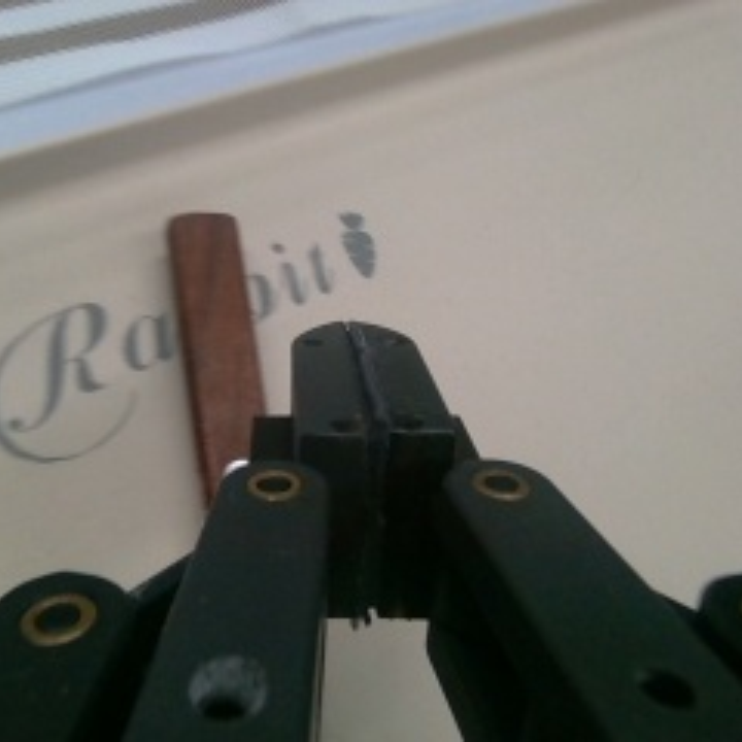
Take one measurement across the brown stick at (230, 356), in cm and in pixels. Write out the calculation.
Real size ≈ 1.6 cm
Endpoints: (185, 363), (258, 352)
Size in the image = √((258 - 185)² + (363 - 352)²) = 74 px
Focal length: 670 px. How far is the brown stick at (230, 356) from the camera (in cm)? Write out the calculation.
Distance = focal length · real size / size in the image = 670 · 1.6 / 74 = 14.5 cm
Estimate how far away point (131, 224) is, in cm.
15.8
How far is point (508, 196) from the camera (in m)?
0.190
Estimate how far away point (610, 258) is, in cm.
18.8
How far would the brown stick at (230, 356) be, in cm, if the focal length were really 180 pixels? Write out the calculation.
Distance = focal length · real size / size in the image = 180 · 1.6 / 74 = 3.9 cm
